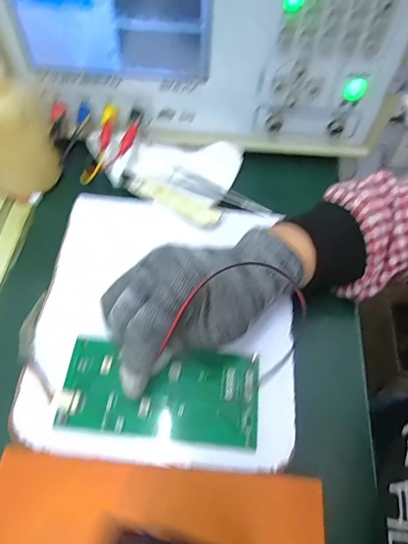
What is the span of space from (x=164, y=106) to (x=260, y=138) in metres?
0.099

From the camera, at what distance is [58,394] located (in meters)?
0.277

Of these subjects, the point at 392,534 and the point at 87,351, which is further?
the point at 87,351

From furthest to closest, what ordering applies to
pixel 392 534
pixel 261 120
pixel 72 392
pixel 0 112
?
pixel 261 120 → pixel 0 112 → pixel 72 392 → pixel 392 534

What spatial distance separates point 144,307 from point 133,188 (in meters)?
0.174

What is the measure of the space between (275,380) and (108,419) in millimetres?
120

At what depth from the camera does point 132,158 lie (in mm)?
402

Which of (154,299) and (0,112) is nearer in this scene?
(154,299)

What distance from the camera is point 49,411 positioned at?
0.899ft

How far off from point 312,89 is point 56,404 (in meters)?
0.328

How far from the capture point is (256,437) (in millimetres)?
275

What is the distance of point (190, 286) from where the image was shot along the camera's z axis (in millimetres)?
240

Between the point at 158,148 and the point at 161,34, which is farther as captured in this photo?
the point at 158,148

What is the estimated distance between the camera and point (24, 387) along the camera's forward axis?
0.283 metres

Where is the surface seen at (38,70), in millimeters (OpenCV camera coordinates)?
(-149, -180, 367)

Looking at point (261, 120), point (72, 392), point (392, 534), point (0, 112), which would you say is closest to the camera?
point (392, 534)

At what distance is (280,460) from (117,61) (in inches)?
13.53

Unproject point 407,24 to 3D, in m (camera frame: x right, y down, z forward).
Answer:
(0.153, -0.186, 0.309)

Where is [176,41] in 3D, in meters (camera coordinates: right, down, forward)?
(-0.023, -0.190, 0.337)

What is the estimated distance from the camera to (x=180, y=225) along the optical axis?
1.192ft

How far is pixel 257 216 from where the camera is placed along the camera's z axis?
37.6 centimetres

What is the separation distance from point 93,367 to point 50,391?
32mm

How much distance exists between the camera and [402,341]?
3.138ft
